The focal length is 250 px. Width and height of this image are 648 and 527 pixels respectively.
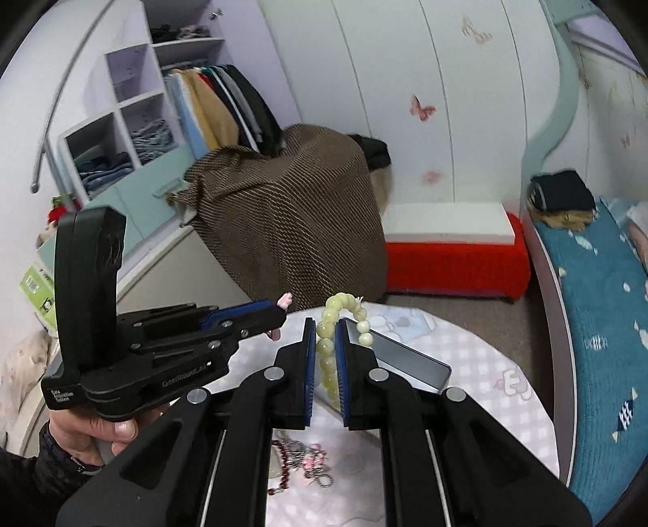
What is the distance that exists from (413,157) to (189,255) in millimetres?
1095

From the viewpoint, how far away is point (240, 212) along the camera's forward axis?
71.5 centimetres

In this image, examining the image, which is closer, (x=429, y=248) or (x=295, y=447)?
(x=295, y=447)

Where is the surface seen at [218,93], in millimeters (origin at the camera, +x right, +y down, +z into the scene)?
(-471, -765, 855)

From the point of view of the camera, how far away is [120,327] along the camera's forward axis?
11.9 centimetres

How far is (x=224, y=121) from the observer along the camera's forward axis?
88.1 cm

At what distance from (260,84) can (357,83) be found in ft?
1.650

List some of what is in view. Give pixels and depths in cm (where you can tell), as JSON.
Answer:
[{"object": "red bench", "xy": [454, 251], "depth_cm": 95.1}, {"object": "earring", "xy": [284, 302]}, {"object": "brown dotted cover", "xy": [292, 219], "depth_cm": 64.0}, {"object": "pale yellow-green bead bracelet", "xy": [329, 357]}, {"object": "box", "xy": [409, 363], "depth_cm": 21.9}]

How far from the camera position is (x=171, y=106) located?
2.417 feet

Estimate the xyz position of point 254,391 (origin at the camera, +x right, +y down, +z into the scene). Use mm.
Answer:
(-22, 40, 68)

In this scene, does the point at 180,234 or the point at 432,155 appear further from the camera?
the point at 432,155

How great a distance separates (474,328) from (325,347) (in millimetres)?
1128

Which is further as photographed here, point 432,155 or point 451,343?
point 432,155

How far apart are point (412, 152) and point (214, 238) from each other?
981 mm

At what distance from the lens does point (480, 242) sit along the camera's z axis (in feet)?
2.975

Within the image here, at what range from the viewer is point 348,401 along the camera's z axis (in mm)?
71

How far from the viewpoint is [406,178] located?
1188mm

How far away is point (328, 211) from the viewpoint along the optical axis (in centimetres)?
73.9
